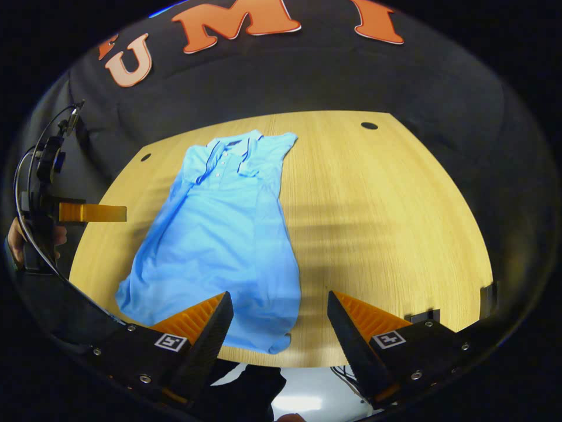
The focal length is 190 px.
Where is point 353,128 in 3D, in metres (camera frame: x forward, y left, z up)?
(0.458, -0.205, 0.264)

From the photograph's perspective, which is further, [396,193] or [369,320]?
[396,193]

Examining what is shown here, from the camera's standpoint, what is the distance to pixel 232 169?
0.394 m

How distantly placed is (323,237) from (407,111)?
0.634 metres

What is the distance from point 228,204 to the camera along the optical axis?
32.3 centimetres

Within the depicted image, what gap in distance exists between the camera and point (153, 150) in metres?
0.610

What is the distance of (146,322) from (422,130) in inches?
37.86

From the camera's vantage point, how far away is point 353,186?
311 mm

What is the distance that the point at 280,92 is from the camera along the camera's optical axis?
0.497 meters

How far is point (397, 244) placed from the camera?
22.6 centimetres

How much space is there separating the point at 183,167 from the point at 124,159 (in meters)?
0.579

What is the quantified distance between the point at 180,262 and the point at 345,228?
25.7 cm

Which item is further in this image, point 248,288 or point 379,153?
point 379,153

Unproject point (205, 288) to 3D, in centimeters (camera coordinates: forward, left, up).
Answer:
(22.4, 10.4, -12.0)

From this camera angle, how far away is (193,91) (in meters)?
0.470

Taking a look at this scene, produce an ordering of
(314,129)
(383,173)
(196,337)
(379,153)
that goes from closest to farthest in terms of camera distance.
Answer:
(196,337)
(383,173)
(379,153)
(314,129)

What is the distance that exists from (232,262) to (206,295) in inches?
2.56

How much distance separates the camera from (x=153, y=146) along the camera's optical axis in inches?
25.46

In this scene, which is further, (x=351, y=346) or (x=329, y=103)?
(x=329, y=103)

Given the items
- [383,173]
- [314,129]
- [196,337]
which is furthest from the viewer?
[314,129]

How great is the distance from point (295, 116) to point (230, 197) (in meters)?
0.423

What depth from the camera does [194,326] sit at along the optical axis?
81mm

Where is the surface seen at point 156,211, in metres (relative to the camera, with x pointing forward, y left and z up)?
(0.354, 0.279, 0.000)
